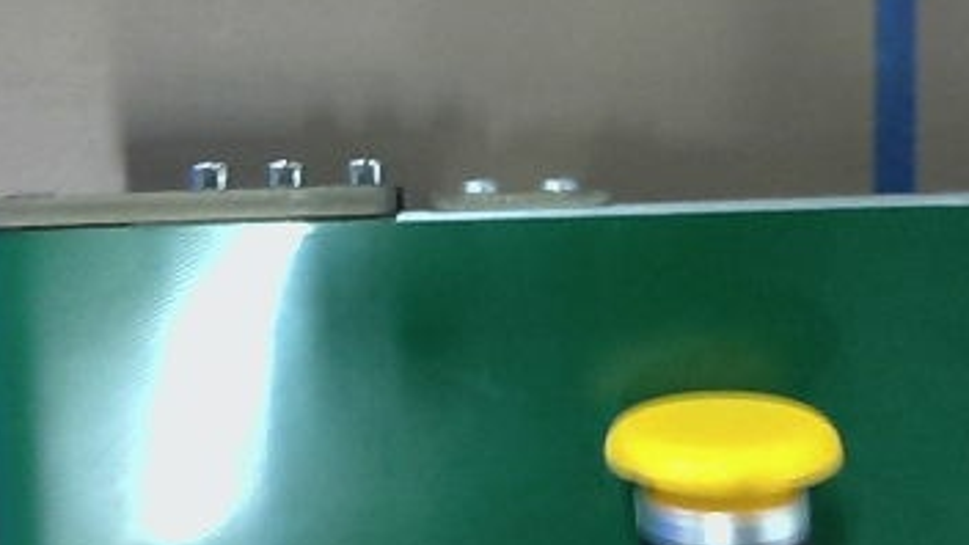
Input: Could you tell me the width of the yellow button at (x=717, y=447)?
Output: 2.1 centimeters
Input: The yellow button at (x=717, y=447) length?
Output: 4.2 centimeters
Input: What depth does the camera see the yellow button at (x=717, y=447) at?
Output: 22.4 centimeters
